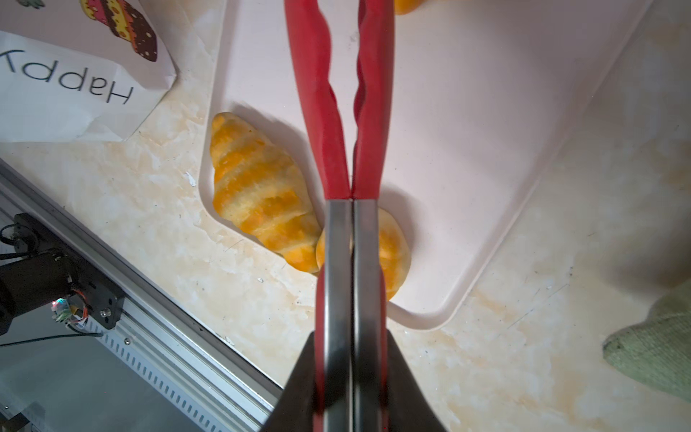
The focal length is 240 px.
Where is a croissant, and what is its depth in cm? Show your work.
Pixel: (260, 188)
Opposite edges: (241, 229), (290, 157)
Size in the image = √((290 − 241)² + (229 − 157)²) = 87 px
Physical size ≈ 7.0 cm
Distance = focal length × physical size ÷ size in the image = 240 × 7.0 ÷ 87 = 19.3 cm
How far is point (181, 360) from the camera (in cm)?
33.7
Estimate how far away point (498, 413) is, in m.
0.23
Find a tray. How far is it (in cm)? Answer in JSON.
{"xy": [502, 66], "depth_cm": 16.9}
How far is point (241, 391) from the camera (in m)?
0.32
